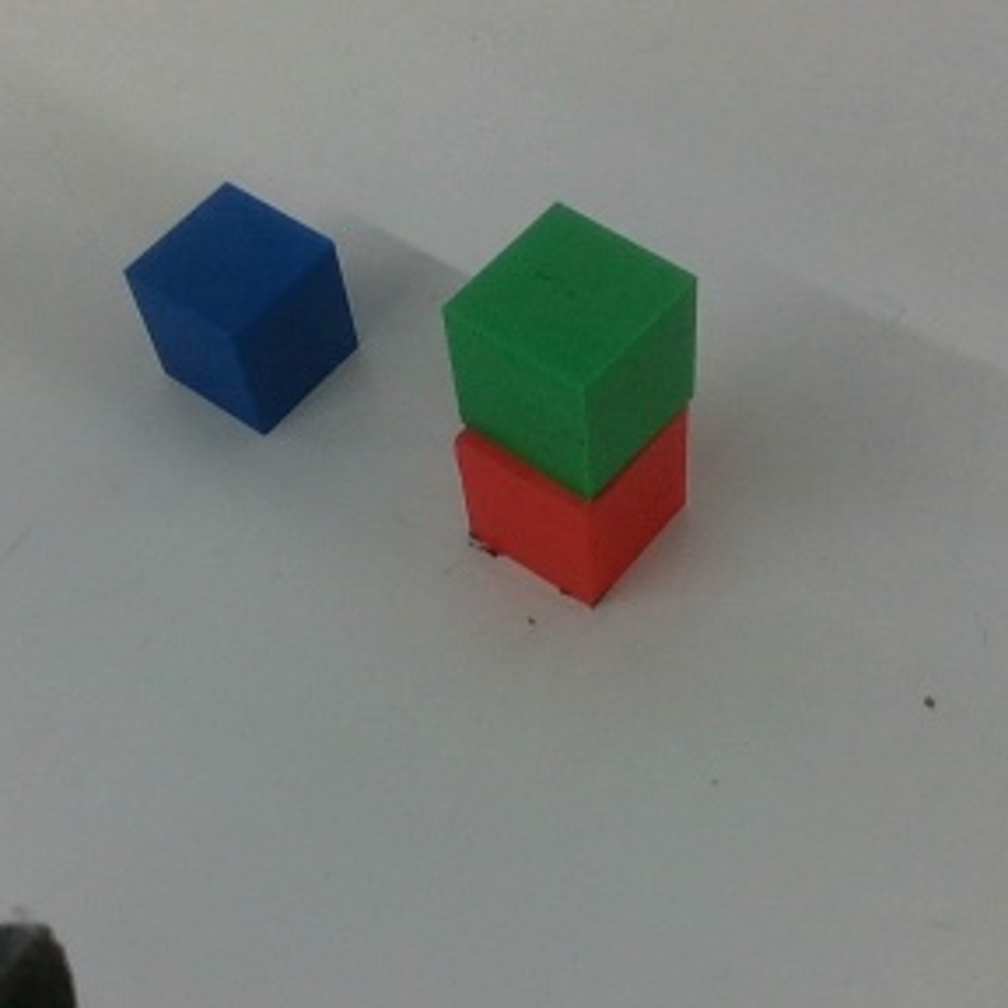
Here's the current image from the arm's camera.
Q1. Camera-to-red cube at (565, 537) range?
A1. 46.4 cm.

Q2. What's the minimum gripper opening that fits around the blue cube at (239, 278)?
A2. 6.8 cm.

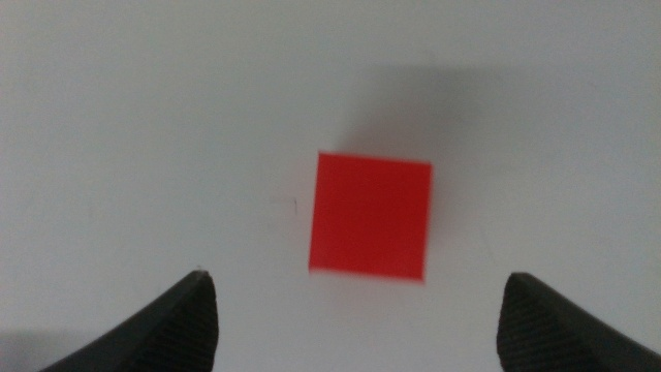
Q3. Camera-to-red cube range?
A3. 20.0 cm.

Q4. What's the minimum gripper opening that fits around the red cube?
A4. 4.8 cm.

